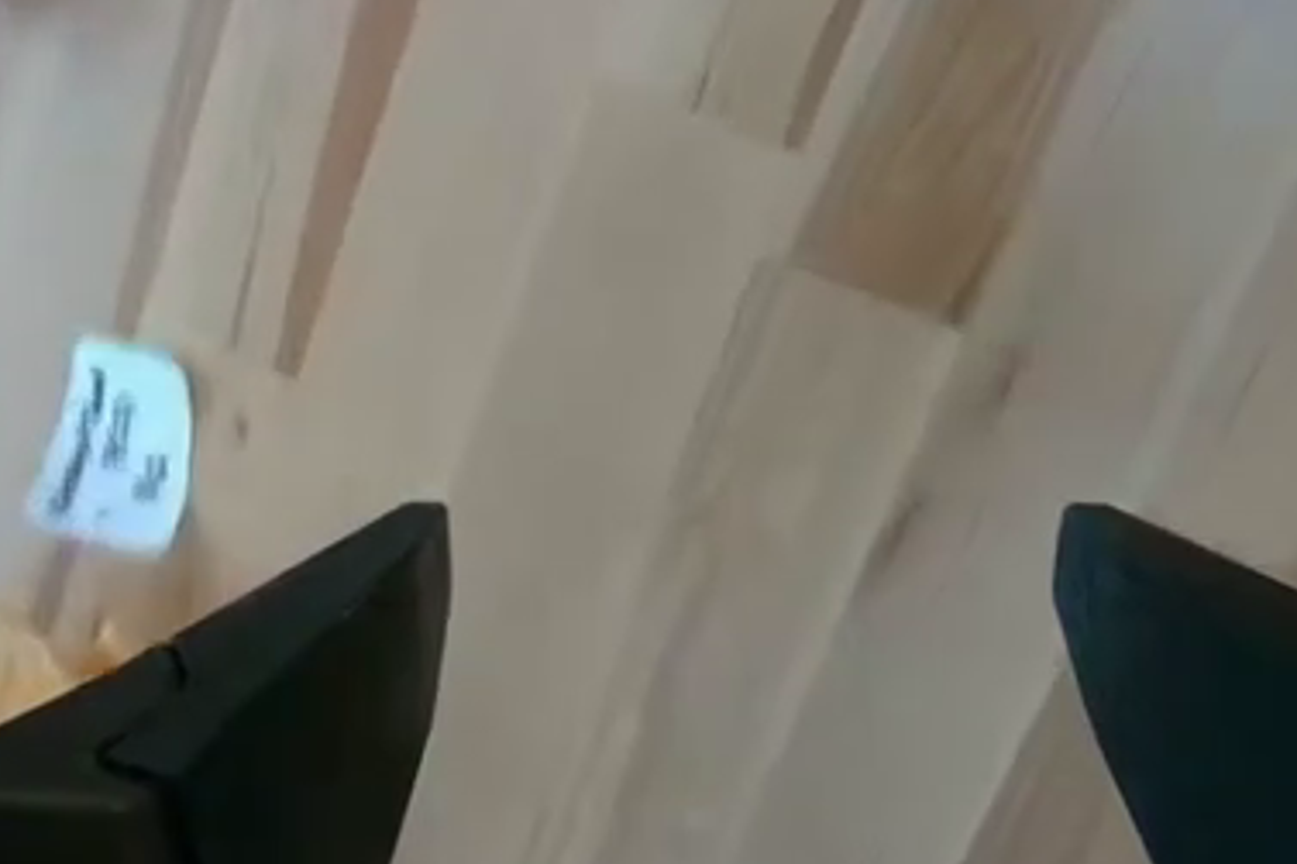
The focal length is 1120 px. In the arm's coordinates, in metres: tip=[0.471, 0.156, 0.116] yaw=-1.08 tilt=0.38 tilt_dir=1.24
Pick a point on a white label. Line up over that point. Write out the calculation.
White label: pixel (111, 480)
Going straight down, the gripper lands at: (885, 419)
Error right in the image ≈ -0.187 m
Error up in the image ≈ -0.020 m
Image right, in the arm's axes = (cos(yaw), sin(yaw)) = (cos(-1.08), sin(-1.08)) = (0.471, -0.882)
Image up, in the arm's axes = (-sin(yaw), cos(yaw)) = (0.882, 0.471)
Move = error right · image right + error up · image up = -0.187 · (0.471, -0.882) + (-0.020) · (0.882, 0.471) = (-0.106, 0.156) m
Goal = tip + move = (0.471, 0.156) + (-0.106, 0.156) = (0.365, 0.312) m
Distance to move = √((-0.106)² + 0.156²) = 0.189 m
Lined up before the move (within 0.02 m)? 0.189 ≥ 0.02, so no
